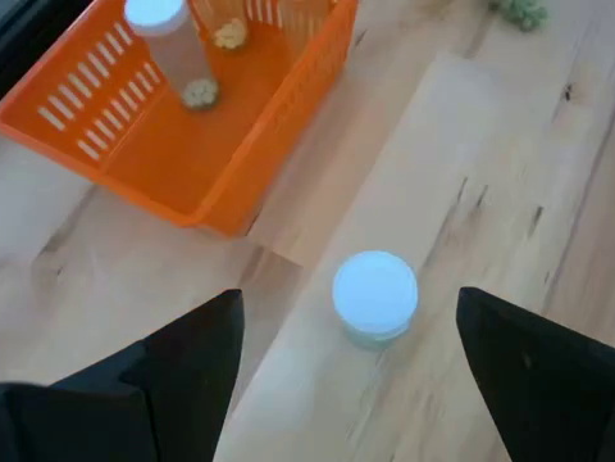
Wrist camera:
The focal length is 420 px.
Is the gap between the camera and the pale-blue capped bottle at (x=374, y=298) smaller than 20 cm? Answer yes or no. -> Yes
Is the gap between the camera and the point at (x=190, y=202) smaller than 30 cm? Answer yes or no. -> Yes
Is the gap between the camera and the point at (x=376, y=98) smaller than 12 cm? Answer yes or no. -> No
Is the gap between the camera and the point at (x=324, y=69) smaller than 10 cm? Answer yes or no. -> No
Is the gap between the camera and the point at (x=40, y=313) smaller than 33 cm? Answer yes or no. -> Yes
Is the gap between the camera and the point at (x=50, y=342) smaller than 10 cm? Answer yes or no. -> No
Do you think the point at (x=158, y=388) or the point at (x=235, y=148) is closer to the camera? -> Going with the point at (x=158, y=388).
Estimate the distance that separates the point at (x=158, y=388) and the pale-blue capped bottle at (x=374, y=298). Roughly is fine. -> Looks like 7 cm.
